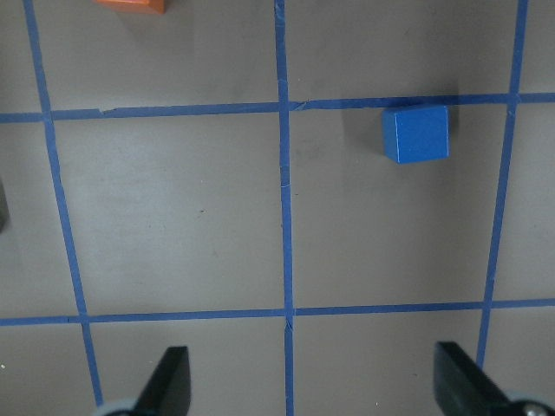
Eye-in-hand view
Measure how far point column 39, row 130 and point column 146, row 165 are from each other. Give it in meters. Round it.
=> 0.12 m
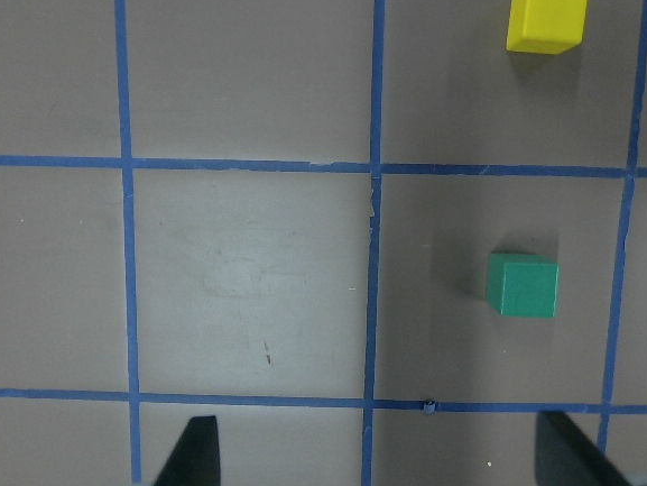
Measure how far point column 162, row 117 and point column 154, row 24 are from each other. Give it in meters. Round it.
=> 0.08 m
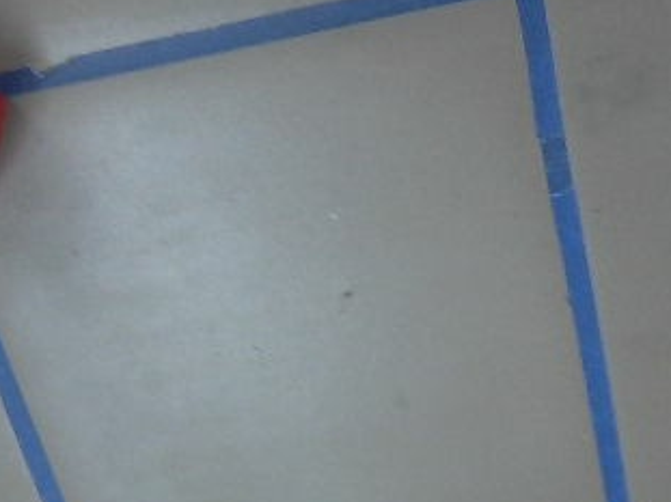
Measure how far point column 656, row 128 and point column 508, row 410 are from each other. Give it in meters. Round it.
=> 0.13 m
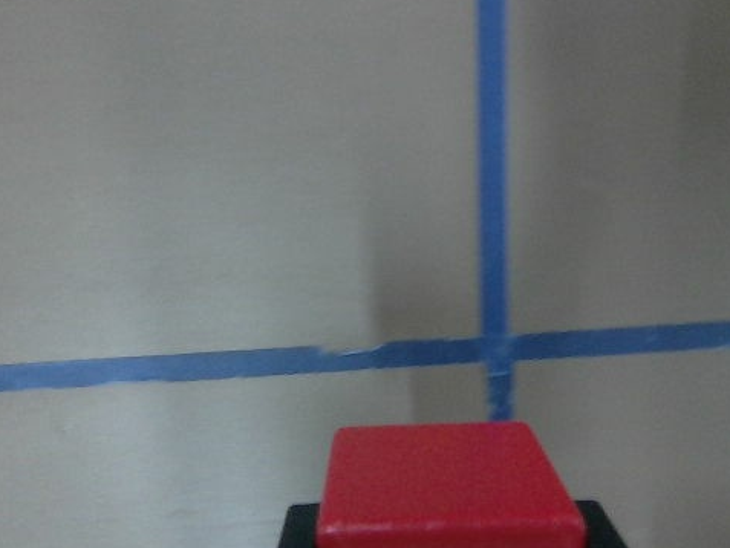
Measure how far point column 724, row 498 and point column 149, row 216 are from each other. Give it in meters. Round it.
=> 0.25 m
